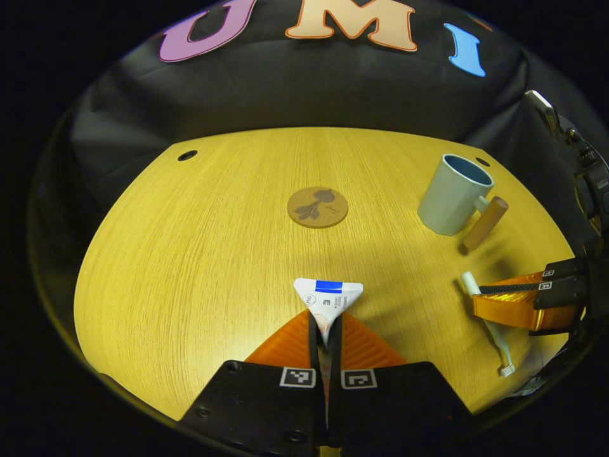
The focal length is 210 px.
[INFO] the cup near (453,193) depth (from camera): 7.3 inches
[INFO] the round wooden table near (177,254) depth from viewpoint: 9.0 inches
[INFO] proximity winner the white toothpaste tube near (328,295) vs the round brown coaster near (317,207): The white toothpaste tube
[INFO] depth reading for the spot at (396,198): 11.3 inches
